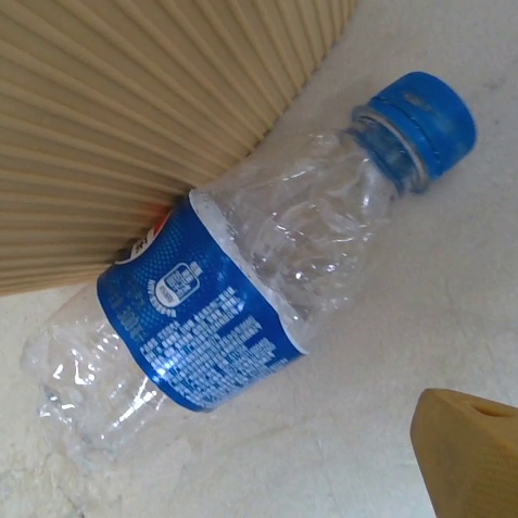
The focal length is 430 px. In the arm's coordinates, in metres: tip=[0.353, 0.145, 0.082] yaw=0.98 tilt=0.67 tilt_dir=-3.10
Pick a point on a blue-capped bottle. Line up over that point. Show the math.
Blue-capped bottle: at (223, 295)
Where the gripper would land: (250, 377)
Gap right in the image ≈ -0.005 m
Gap up in the image ≈ 0.025 m
Image right, in the arm's axes = (cos(yaw), sin(yaw)) = (cos(0.98), sin(0.98)) = (0.557, 0.830)
Image up, in the arm's axes = (-sin(yaw), cos(yaw)) = (-0.830, 0.557)
Move = gap right × image right + gap up × image up = -0.005 × (0.557, 0.830) + 0.025 × (-0.830, 0.557) = (-0.024, 0.010) m
Goal = tip + move = (0.353, 0.145) + (-0.024, 0.010) = (0.329, 0.155) m
Length of the move = √((-0.024)² + 0.010²) = 0.026 m
Already lined up (within 0.02 m)? 0.026 ≥ 0.02, so no
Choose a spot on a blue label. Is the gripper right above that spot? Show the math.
Blue label: at (196, 325)
Where the gripper would land: (250, 377)
Gap right in the image ≈ -0.012 m
Gap up in the image ≈ 0.016 m
Image right, in the arm's axes = (cos(yaw), sin(yaw)) = (cos(0.98), sin(0.98)) = (0.557, 0.830)
Image up, in the arm's axes = (-sin(yaw), cos(yaw)) = (-0.830, 0.557)
Move = gap right × image right + gap up × image up = -0.012 × (0.557, 0.830) + 0.016 × (-0.830, 0.557) = (-0.020, -0.001) m
Goal = tip + move = (0.353, 0.145) + (-0.020, -0.001) = (0.333, 0.144) m
Length of the move = √((-0.020)² + (-0.001)²) = 0.02002 m
Lined up (within 0.02 m)? 0.02002 ≥ 0.02, so no
